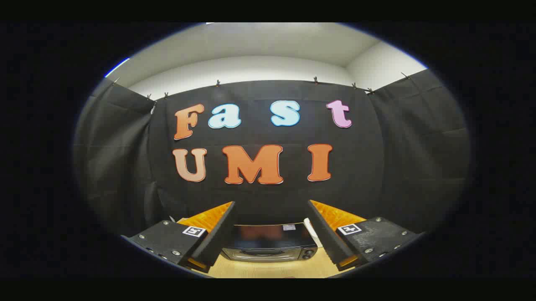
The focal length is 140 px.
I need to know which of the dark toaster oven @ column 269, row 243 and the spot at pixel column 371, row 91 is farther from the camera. spot at pixel column 371, row 91
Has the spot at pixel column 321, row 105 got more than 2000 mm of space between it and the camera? Nope
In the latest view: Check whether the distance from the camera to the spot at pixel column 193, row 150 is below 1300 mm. Yep
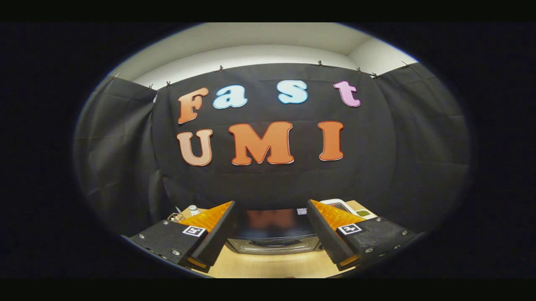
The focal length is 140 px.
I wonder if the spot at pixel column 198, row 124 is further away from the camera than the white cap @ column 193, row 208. Yep
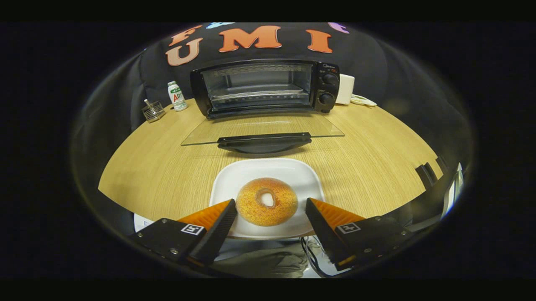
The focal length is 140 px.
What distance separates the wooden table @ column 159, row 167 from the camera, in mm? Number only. 234
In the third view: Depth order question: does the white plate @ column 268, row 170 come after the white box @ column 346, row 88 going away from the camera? Nope
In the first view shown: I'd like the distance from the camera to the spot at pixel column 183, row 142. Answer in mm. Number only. 1002
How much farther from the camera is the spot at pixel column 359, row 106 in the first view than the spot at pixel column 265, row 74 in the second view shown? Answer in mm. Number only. 147
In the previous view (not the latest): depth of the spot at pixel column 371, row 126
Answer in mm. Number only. 924
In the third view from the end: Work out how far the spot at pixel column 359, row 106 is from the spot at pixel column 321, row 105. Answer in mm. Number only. 441
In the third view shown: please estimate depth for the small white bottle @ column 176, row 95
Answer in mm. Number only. 442
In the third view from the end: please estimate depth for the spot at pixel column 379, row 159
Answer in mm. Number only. 1033
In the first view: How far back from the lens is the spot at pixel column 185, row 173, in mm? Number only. 985
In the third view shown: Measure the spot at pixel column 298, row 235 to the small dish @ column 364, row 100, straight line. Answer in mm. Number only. 651
